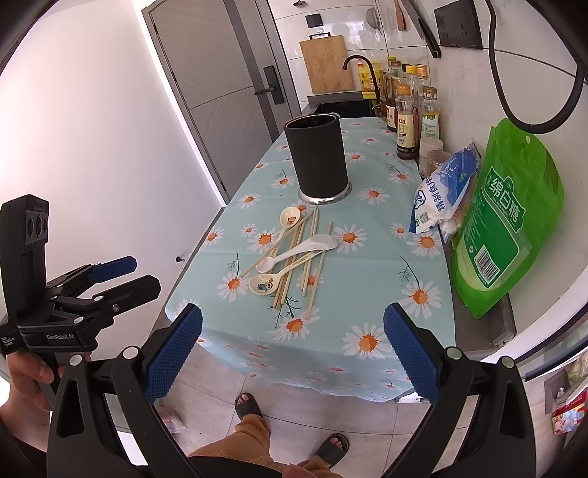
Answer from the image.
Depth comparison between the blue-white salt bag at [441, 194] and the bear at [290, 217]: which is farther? bear
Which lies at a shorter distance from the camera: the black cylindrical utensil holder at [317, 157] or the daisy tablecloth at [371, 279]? daisy tablecloth
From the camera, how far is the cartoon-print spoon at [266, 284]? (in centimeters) 35.1
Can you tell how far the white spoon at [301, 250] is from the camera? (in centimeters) 35.9
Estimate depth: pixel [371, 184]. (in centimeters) 46.8
